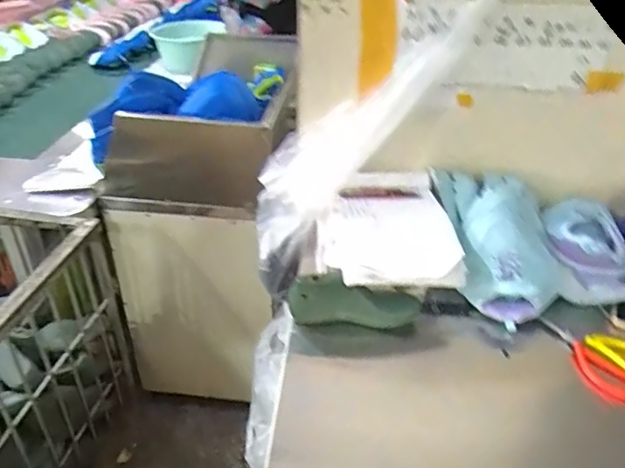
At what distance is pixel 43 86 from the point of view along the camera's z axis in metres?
2.061

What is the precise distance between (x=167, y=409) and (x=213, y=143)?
802 millimetres

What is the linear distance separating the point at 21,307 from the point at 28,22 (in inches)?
81.80

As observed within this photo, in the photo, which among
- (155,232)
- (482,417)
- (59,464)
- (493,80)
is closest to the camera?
(493,80)

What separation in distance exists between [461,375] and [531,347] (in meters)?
0.184

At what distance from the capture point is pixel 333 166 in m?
0.920

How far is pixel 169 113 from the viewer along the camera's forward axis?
1.142m

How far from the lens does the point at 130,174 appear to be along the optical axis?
4.361 feet

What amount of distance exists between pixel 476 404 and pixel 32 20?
7.901ft

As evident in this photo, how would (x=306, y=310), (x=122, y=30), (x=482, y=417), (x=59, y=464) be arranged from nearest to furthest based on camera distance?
(x=306, y=310), (x=59, y=464), (x=482, y=417), (x=122, y=30)

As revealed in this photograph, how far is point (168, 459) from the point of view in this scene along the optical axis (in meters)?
1.471

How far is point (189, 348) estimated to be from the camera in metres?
1.528

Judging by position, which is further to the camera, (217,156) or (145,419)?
(145,419)

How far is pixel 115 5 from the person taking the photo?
2586mm

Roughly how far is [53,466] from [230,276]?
563 millimetres

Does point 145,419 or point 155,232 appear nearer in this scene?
point 155,232

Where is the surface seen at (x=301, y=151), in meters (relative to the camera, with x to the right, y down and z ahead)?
(-0.021, -0.148, 0.967)

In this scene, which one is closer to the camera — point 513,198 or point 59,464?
point 513,198

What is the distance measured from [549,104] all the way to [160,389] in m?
1.277

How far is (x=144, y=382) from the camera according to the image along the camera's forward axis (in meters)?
1.612

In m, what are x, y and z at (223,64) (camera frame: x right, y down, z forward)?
(-0.261, -0.498, 1.578)

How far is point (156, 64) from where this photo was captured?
189.1 cm

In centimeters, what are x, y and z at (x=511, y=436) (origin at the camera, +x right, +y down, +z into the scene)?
(51.3, 52.1, 140.1)
